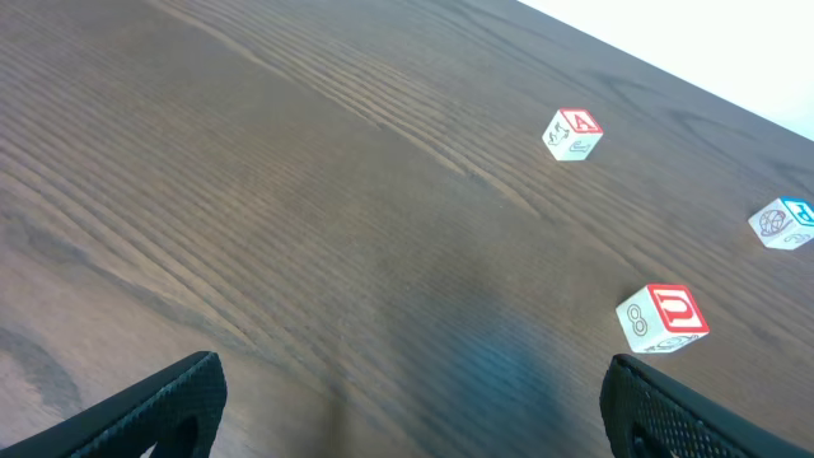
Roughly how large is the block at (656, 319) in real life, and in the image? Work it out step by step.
True span ~ 4.3 cm
Edge pixels: (626, 335), (694, 301)
Span in the image = sqrt((694 - 626)**2 + (335 - 301)**2) = 76 px
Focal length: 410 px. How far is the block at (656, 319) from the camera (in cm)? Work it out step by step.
Depth = focal length * true span / span in the image = 410 * 4.3 / 76 = 23.2 cm
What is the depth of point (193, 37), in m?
0.330
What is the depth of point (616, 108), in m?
0.417
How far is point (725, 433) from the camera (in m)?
0.060
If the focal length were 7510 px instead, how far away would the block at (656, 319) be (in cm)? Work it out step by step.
Depth = focal length * true span / span in the image = 7510 * 4.3 / 76 = 424.9 cm
